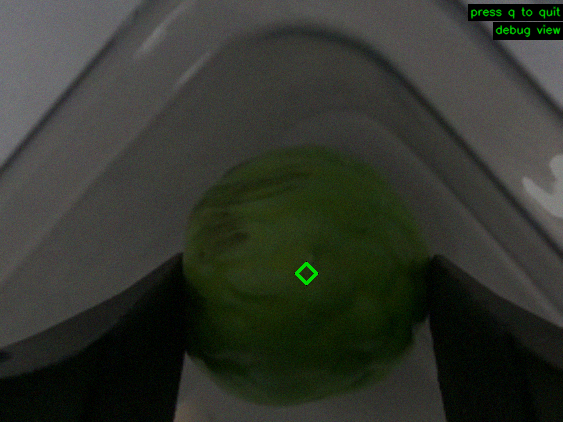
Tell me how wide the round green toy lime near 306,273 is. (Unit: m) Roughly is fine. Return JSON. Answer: {"estimate_m": 0.06}
